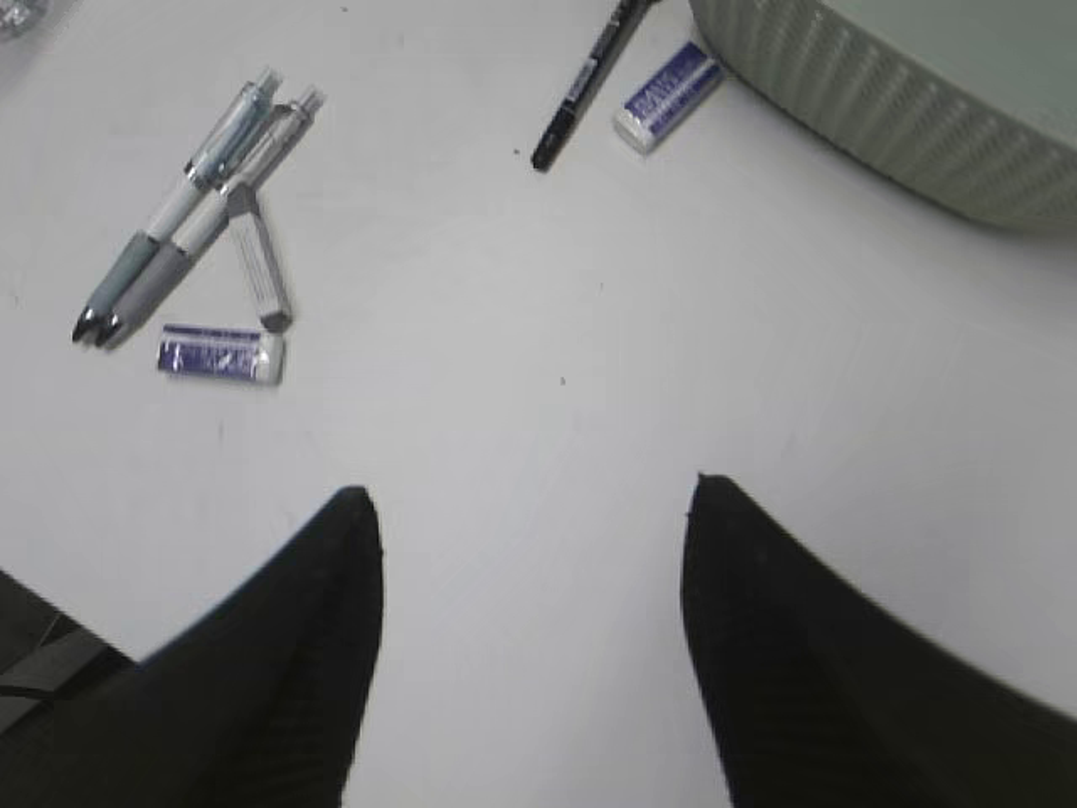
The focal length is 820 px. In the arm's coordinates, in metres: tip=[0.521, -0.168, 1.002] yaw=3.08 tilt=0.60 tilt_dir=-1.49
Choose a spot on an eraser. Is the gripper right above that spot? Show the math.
Eraser: at (685, 79)
Where the gripper would land: (575, 521)
Gap right in the picture ≈ 0.050 m
Gap up in the picture ≈ 0.186 m
Picture right, in the arm's axes = (cos(yaw), sin(yaw)) = (cos(3.08), sin(3.08)) = (-0.998, 0.062)
Picture up, in the arm's axes = (-sin(yaw), cos(yaw)) = (-0.062, -0.998)
Move = gap right × picture right + gap up × picture up = 0.050 × (-0.998, 0.062) + 0.186 × (-0.062, -0.998) = (-0.061, -0.183) m
Goal = tip + move = (0.521, -0.168) + (-0.061, -0.183) = (0.460, -0.351) m
Length of the move = √((-0.061)² + (-0.183)²) = 0.193 m
Lined up (within 0.02 m)? 0.193 ≥ 0.02, so no
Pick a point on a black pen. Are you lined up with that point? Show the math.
Black pen: at (574, 110)
Where the gripper would land: (575, 521)
Gap right in the picture ≈ 0.002 m
Gap up in the picture ≈ 0.176 m
Picture right, in the arm's axes = (cos(yaw), sin(yaw)) = (cos(3.08), sin(3.08)) = (-0.998, 0.062)
Picture up, in the arm's axes = (-sin(yaw), cos(yaw)) = (-0.062, -0.998)
Move = gap right × picture right + gap up × picture up = 0.002 × (-0.998, 0.062) + 0.176 × (-0.062, -0.998) = (-0.013, -0.176) m
Goal = tip + move = (0.521, -0.168) + (-0.013, -0.176) = (0.508, -0.344) m
Length of the move = √((-0.013)² + (-0.176)²) = 0.176 m
Lined up (within 0.02 m)? 0.176 ≥ 0.02, so no
